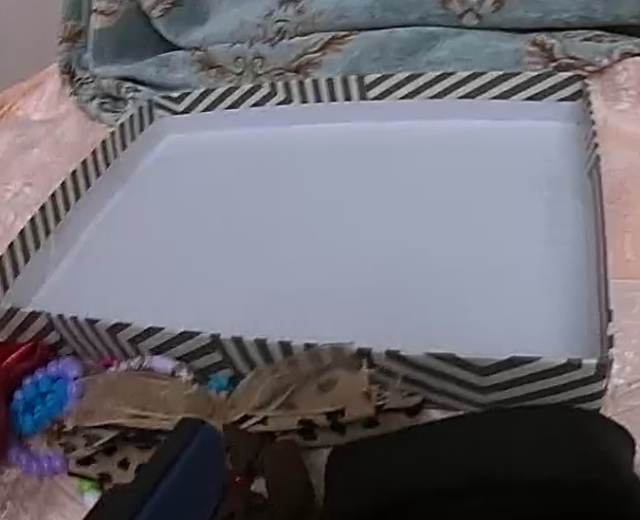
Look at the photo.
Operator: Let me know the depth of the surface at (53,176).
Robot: 18.0in
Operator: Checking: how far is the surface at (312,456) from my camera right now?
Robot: 8.2in
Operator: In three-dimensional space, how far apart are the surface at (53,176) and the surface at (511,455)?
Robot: 17.0in
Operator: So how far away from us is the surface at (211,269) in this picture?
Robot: 12.5in
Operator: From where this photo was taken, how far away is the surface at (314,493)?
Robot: 7.5in
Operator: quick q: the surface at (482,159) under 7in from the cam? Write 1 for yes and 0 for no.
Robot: 0
